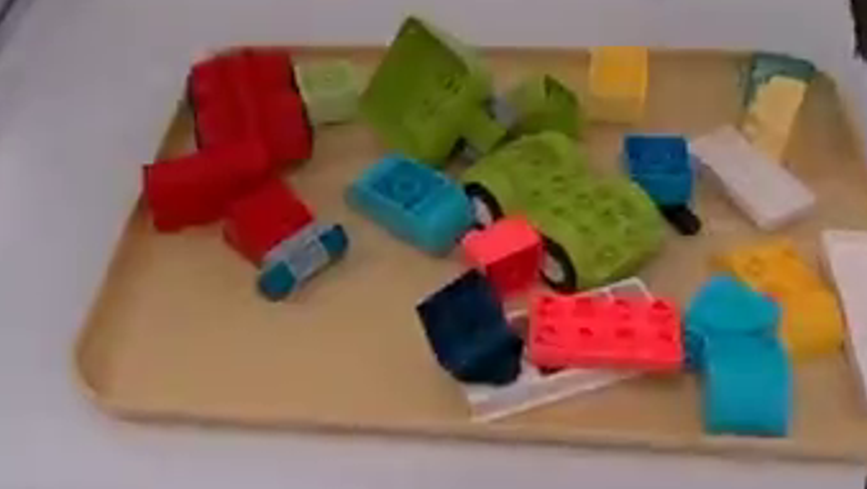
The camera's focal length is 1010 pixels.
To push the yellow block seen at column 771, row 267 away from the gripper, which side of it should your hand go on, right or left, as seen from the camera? Left.
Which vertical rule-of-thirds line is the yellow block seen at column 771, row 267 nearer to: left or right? Right.
